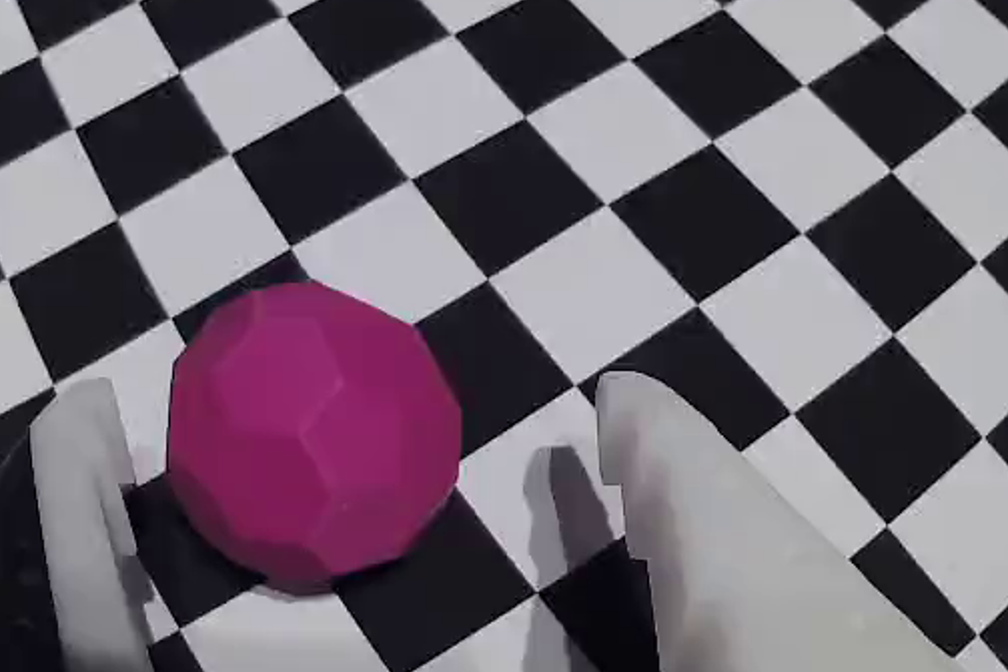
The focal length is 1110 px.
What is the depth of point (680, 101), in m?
0.166
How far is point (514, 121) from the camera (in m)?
0.164
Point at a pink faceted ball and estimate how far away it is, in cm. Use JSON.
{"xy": [313, 412], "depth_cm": 10.5}
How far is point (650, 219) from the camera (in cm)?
15.4
